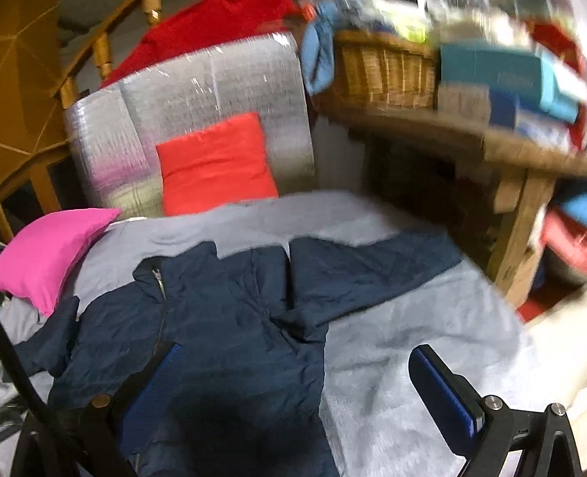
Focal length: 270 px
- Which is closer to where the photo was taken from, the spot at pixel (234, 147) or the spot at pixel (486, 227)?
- It looks like the spot at pixel (486, 227) is nearer.
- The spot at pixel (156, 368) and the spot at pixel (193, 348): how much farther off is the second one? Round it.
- I'd say 23 cm.
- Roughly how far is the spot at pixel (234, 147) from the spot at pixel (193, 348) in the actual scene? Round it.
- It comes to 74 cm.
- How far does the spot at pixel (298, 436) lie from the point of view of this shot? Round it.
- Looks like 21 cm.
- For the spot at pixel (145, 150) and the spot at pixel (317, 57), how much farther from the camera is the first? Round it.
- The spot at pixel (145, 150) is 36 cm farther back.
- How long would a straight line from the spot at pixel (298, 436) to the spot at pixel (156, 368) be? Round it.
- It's about 20 cm.
